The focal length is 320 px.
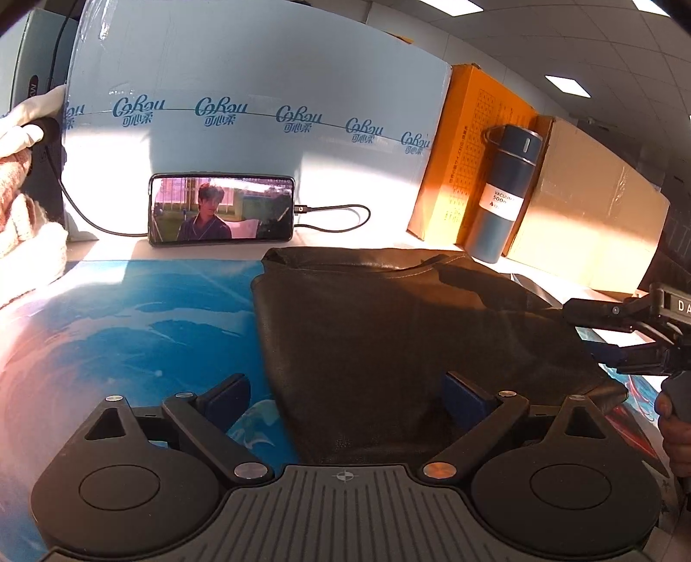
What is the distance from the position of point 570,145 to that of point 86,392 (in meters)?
0.681

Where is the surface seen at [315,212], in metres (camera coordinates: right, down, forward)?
(-0.040, -0.104, 0.385)

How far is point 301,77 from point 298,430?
0.335m

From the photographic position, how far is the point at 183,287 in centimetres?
23.8

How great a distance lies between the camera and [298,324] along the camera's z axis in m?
0.190

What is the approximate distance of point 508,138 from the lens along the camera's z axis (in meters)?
0.393

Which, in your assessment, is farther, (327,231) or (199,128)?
(327,231)

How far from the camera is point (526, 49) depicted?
2.649 meters

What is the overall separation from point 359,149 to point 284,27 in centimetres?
18.2

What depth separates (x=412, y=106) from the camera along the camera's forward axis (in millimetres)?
372

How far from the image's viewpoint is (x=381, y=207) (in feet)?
1.451

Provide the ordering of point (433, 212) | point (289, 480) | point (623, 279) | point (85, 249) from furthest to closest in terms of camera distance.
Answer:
1. point (623, 279)
2. point (433, 212)
3. point (85, 249)
4. point (289, 480)

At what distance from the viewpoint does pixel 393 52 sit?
0.313 meters

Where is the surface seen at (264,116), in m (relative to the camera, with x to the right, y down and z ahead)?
(-0.088, -0.190, 0.295)

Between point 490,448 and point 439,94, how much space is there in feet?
1.511

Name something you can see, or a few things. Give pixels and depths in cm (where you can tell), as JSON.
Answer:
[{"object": "printed mat", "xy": [129, 311], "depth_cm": 19.5}, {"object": "dark vacuum bottle", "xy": [506, 195], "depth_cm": 42.6}, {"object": "orange box", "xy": [466, 154], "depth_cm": 43.0}, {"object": "dark brown leather garment", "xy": [410, 329]}, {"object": "cardboard box", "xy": [596, 216], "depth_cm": 46.6}, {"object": "phone", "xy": [223, 210], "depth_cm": 31.3}]

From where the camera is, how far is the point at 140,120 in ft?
0.757

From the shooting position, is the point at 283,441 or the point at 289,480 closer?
the point at 289,480
